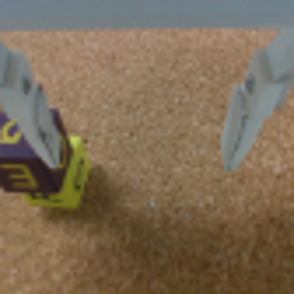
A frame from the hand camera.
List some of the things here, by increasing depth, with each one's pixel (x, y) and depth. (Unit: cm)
1. purple letter block: [22, 169]; 19.4 cm
2. yellow block: [71, 194]; 23.2 cm

